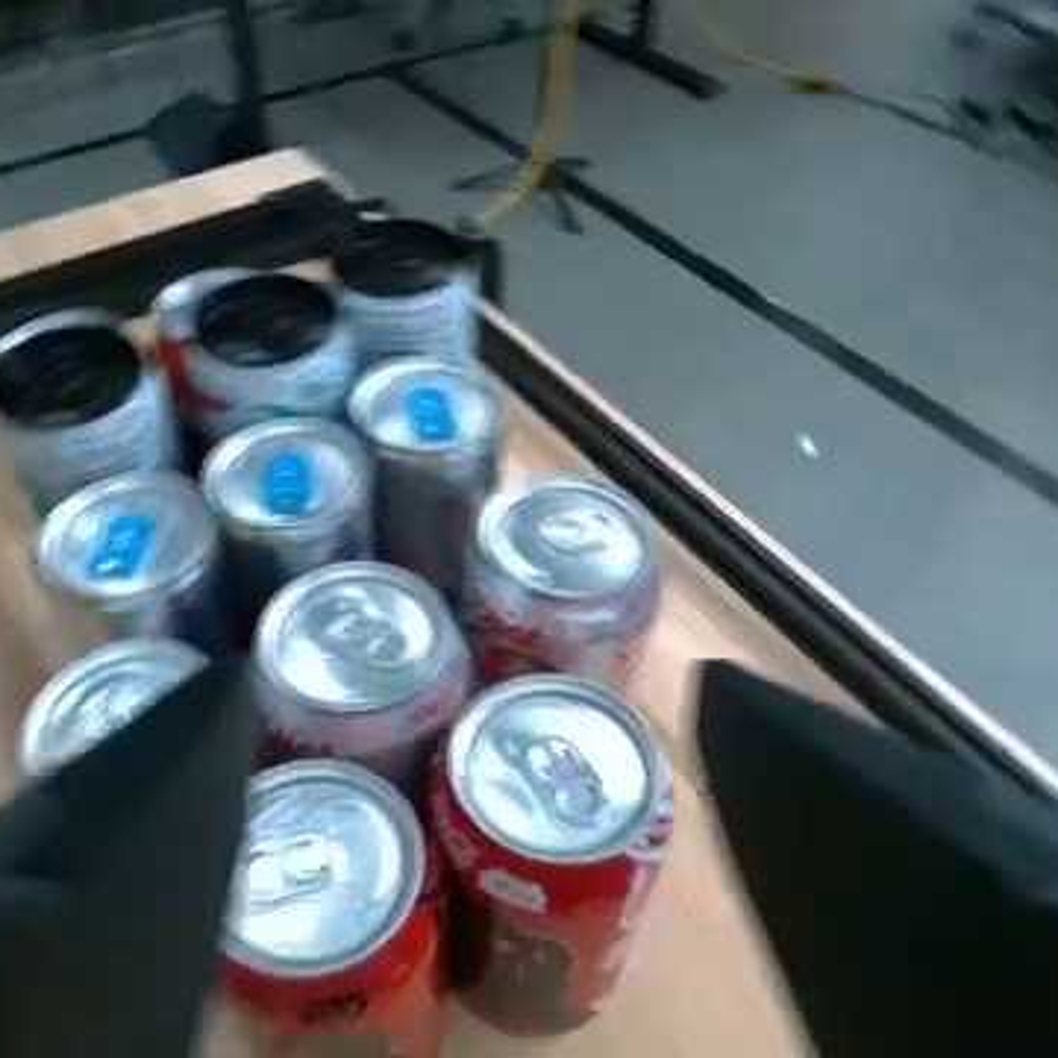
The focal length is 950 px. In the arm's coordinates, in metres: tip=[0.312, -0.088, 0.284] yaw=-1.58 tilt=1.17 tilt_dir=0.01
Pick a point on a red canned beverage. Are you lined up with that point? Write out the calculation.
Red canned beverage: pixel (562, 568)
Spot straight below the gripper: below the image
Offset right in the image ≈ 0.031 m
Offset up in the image ≈ 0.136 m
Image right, in the arm's axes = (cos(yaw), sin(yaw)) = (cos(-1.58), sin(-1.58)) = (-0.009, -1.000)
Image up, in the arm's axes = (-sin(yaw), cos(yaw)) = (1.000, -0.009)
Move = offset right × image right + offset up × image up = 0.031 × (-0.009, -1.000) + 0.136 × (1.000, -0.009) = (0.136, -0.032) m
New position = tip + move = (0.312, -0.088) + (0.136, -0.032) = (0.448, -0.120) m
Length of the move = √(0.136² + (-0.032)²) = 0.140 m
Lined up (within 0.02 m)? 0.140 ≥ 0.02, so no
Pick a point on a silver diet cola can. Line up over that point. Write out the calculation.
Silver diet cola can: pixel (127, 539)
Spot straight below the gripper: below the image
Offset right in the image ≈ -0.102 m
Offset up in the image ≈ 0.141 m
Image right, in the arm's axes = (cos(yaw), sin(yaw)) = (cos(-1.58), sin(-1.58)) = (-0.009, -1.000)
Image up, in the arm's axes = (-sin(yaw), cos(yaw)) = (1.000, -0.009)
Move = offset right × image right + offset up × image up = -0.102 × (-0.009, -1.000) + 0.141 × (1.000, -0.009) = (0.142, 0.101) m
New position = tip + move = (0.312, -0.088) + (0.142, 0.101) = (0.454, 0.013) m
Length of the move = √(0.142² + 0.101²) = 0.174 m
Lined up before moving (within 0.02 m)? 0.174 ≥ 0.02, so no
